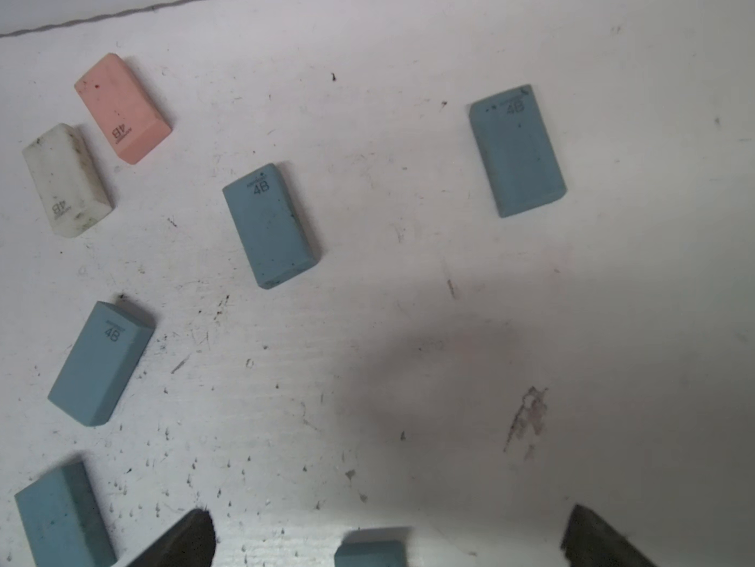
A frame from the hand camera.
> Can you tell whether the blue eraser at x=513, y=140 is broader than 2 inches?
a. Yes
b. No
b.
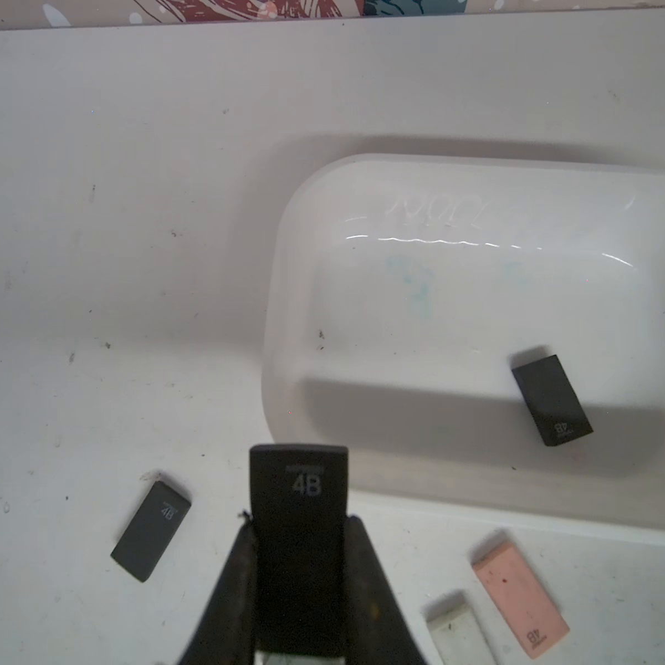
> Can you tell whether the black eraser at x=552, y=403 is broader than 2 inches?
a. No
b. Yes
a.
